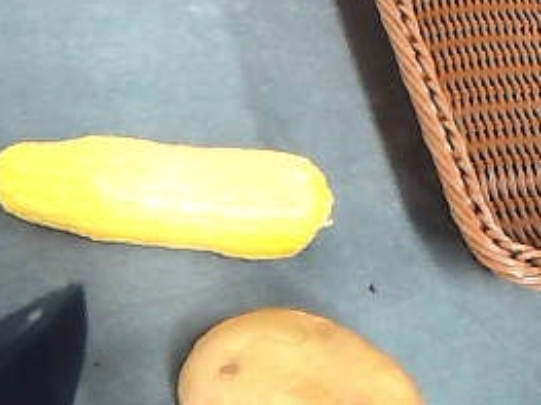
<question>Is pixel column 126, row 7 in front of pixel column 17, row 194, as seen from the camera? True or false?</question>
<answer>false</answer>
<question>Work out how far pixel column 126, row 7 is from pixel column 286, row 58. I need it in centimeters. Number only.</question>
<answer>8.3</answer>
<question>How far is pixel column 93, row 109 from me, looking through this camera in centimeters? Number only.</question>
<answer>44.2</answer>
<question>How much distance separates the camera from pixel column 330, row 245 in centimeters? Number only.</question>
<answer>42.9</answer>
